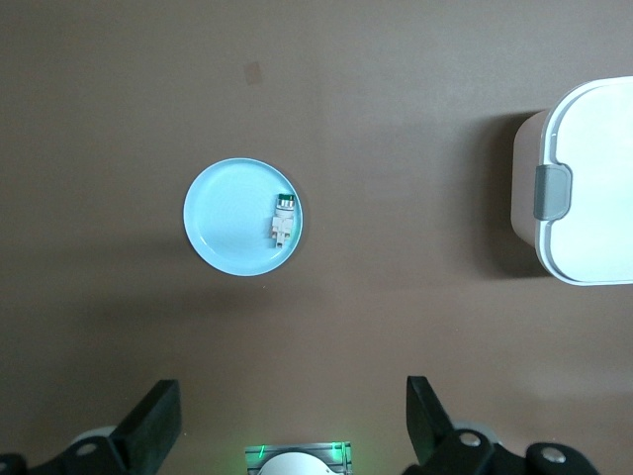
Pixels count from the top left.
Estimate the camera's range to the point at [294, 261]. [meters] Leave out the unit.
0.624
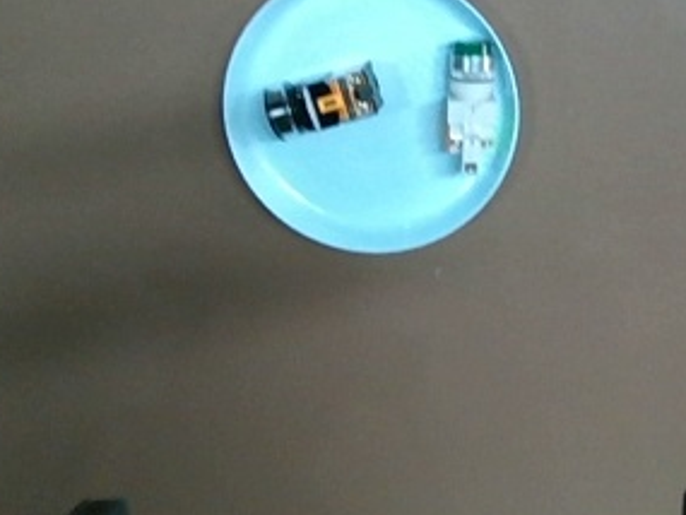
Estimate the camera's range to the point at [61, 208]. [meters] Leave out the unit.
0.654
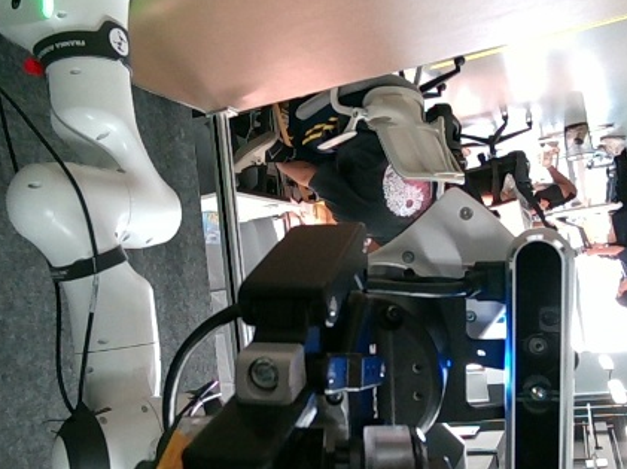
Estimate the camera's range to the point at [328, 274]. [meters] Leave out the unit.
0.169
